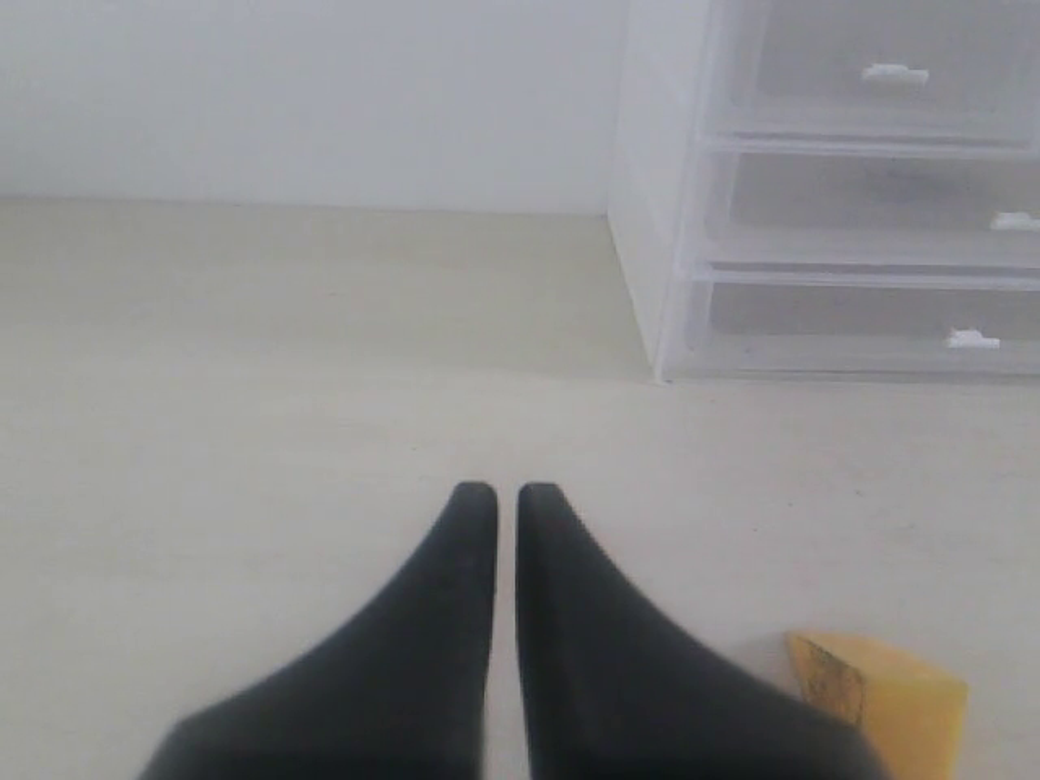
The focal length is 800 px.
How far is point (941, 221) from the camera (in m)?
0.433
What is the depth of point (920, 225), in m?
0.435
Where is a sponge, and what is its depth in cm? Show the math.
Pixel: (878, 704)
Edge pixels: (789, 657), (959, 745)
Size in the image = sqrt((959 - 789)**2 + (745 - 657)**2) = 191 px
Actual size ~ 6.7 cm
Depth = focal length * actual size / size in the image = 800 * 6.7 / 191 = 28.1 cm
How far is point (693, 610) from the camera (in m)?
0.338
